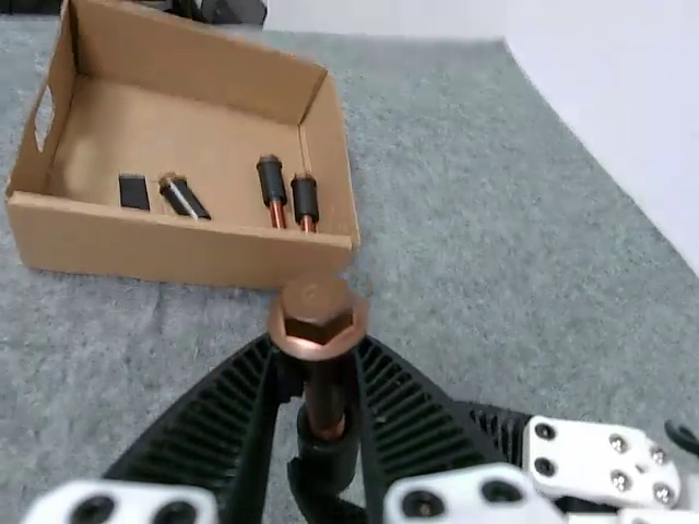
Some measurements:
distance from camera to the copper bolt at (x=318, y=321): 11 centimetres
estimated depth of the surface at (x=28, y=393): 26 centimetres
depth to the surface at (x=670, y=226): 58 centimetres
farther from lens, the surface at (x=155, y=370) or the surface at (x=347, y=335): the surface at (x=155, y=370)
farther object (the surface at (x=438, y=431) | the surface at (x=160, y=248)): the surface at (x=160, y=248)
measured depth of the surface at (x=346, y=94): 50 centimetres
